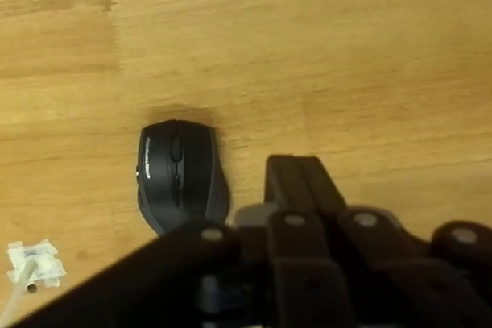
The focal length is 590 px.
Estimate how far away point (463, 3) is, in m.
0.418
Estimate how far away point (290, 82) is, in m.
0.441
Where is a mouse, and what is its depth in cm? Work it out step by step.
Position in the image: (179, 172)
Endpoints: (138, 182), (221, 166)
Size in the image = sqrt((221 - 138)**2 + (182 - 166)**2) = 85 px
True size ~ 6.4 cm
Depth = focal length * true size / size in the image = 590 * 6.4 / 85 = 44.4 cm
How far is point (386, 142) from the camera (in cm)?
44.9
